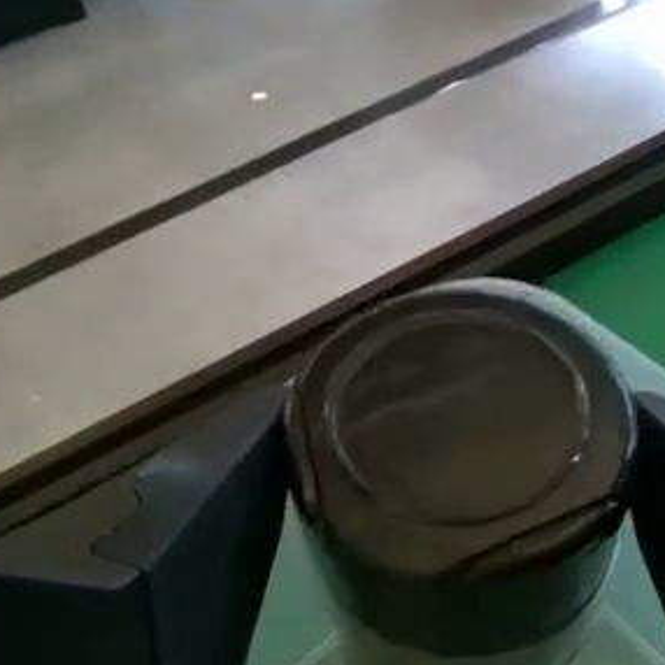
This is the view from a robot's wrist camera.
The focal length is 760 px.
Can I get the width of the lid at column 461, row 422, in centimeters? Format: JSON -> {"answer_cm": 4.0}
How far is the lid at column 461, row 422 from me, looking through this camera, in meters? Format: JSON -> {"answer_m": 0.089}
